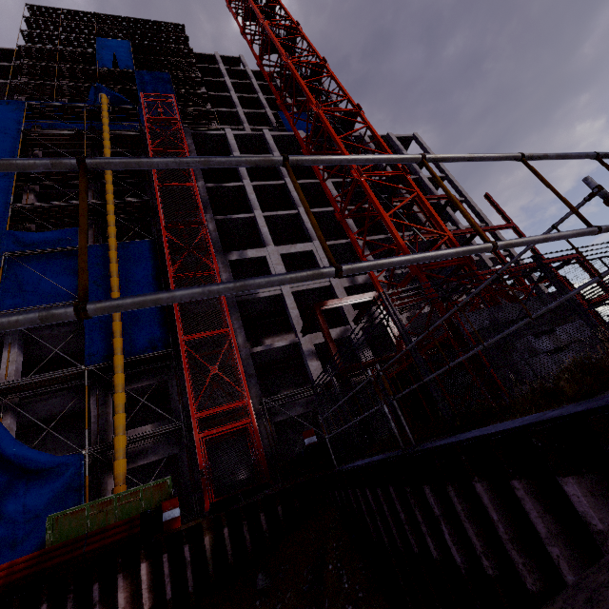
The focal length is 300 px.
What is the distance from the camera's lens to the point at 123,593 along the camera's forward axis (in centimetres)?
714

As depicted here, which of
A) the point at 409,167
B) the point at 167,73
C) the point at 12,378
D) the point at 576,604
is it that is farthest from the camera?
the point at 167,73

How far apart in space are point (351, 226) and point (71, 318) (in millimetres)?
27935

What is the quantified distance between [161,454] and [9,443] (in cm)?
600

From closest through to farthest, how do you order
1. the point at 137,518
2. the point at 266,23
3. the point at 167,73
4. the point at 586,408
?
the point at 586,408, the point at 137,518, the point at 266,23, the point at 167,73

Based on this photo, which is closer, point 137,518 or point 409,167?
point 137,518

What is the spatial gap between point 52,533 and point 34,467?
4.13 meters

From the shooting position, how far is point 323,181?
1569cm

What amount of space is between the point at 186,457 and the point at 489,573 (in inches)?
544

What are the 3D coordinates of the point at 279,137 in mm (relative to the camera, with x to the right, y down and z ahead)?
(-2779, -18407, 33562)

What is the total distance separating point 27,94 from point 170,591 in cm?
4762

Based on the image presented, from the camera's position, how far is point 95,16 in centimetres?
4362

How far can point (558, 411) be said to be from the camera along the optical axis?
287 centimetres

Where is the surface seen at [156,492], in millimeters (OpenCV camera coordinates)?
(-5448, 6919, 11211)

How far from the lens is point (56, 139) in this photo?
23.9 m

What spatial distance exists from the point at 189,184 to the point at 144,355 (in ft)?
41.5

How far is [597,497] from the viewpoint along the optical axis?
218cm

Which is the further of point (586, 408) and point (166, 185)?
point (166, 185)

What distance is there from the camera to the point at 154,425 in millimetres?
16078

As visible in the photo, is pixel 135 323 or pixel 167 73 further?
pixel 167 73

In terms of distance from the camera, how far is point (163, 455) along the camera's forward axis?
15.5 m

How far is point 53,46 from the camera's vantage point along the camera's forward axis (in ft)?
128

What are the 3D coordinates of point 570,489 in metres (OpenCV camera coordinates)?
(2.00, 1.39, 2.29)
